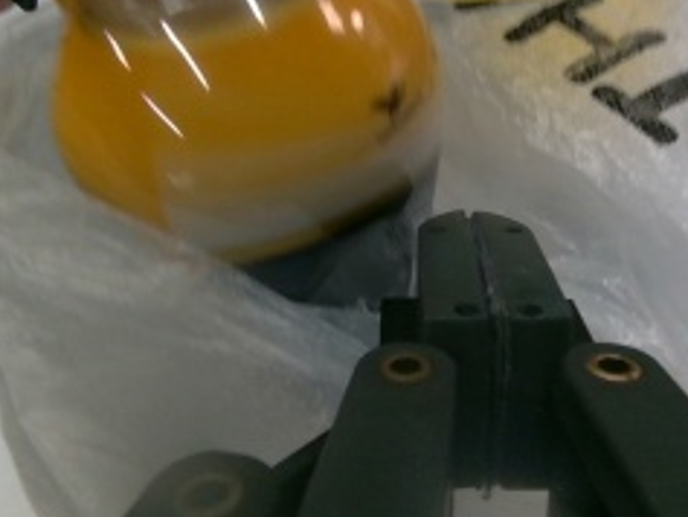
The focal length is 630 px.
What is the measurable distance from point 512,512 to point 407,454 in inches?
5.04

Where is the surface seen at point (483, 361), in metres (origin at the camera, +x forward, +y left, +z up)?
(0.081, -0.018, -0.013)

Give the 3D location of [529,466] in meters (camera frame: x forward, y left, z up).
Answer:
(0.080, -0.024, -0.027)

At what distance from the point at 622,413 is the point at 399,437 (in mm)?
23

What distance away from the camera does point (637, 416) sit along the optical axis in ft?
0.200

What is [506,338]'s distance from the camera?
3.16 inches

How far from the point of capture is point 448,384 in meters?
0.069

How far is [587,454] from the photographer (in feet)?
0.204

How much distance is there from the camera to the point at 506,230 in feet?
0.389

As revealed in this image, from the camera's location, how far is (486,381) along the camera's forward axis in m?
0.081

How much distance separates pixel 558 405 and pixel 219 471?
0.037 metres

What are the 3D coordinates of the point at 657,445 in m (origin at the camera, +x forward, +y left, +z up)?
(0.056, -0.029, -0.017)

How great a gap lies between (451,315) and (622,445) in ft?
0.097

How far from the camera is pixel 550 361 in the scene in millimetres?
80

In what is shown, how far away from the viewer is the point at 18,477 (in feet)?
0.654

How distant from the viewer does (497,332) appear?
0.268 ft
